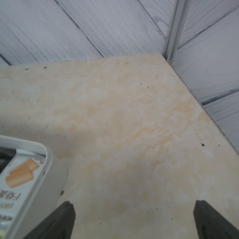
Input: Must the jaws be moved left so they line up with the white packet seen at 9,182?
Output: Yep.
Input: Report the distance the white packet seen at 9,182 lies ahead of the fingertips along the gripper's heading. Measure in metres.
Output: 0.038 m.
